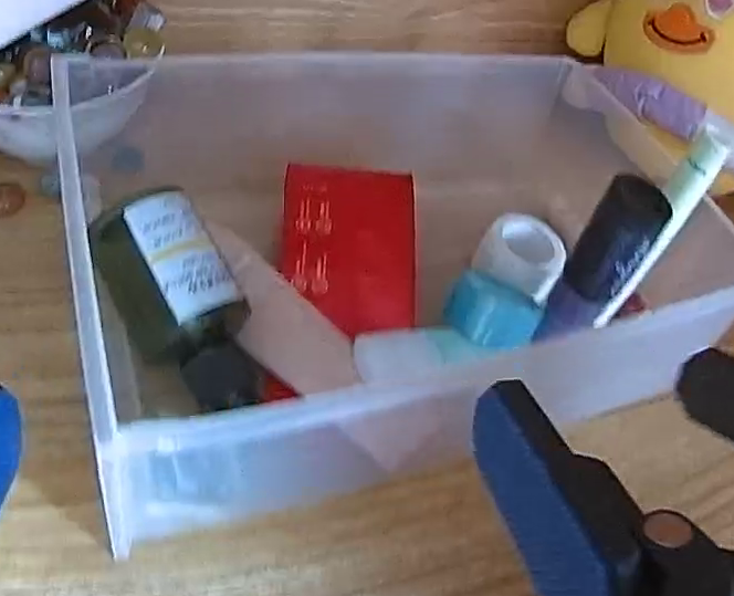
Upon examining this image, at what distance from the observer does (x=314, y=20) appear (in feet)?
1.221

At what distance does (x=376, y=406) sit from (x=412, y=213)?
138mm

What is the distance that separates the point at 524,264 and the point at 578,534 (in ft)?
0.695

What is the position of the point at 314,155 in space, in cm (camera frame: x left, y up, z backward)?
(2.4, 6.6, -30.8)

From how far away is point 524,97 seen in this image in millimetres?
334

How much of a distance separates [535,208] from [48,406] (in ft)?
0.856

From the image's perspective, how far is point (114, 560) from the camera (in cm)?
19.1

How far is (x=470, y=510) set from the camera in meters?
0.236

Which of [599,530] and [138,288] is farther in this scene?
[138,288]

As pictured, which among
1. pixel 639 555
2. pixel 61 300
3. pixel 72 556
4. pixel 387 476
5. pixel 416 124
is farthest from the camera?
pixel 416 124

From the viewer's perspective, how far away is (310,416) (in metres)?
0.158

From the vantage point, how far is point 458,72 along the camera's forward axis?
30.3 cm

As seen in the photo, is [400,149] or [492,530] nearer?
[492,530]

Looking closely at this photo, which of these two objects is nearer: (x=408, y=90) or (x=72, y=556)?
(x=72, y=556)

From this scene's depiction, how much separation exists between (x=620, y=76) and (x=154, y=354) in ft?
0.969

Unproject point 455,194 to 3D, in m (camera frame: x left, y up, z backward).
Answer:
(-0.047, 0.053, -0.351)

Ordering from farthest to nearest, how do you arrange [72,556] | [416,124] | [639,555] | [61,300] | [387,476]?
[416,124] > [61,300] > [387,476] > [72,556] > [639,555]

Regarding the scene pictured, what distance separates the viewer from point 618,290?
0.243m

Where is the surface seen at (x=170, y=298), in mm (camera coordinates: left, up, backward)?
(61, -1, -205)

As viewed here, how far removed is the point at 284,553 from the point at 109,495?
74 mm

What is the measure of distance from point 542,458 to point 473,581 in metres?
0.143

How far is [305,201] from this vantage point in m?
0.279

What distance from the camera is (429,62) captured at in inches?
11.52
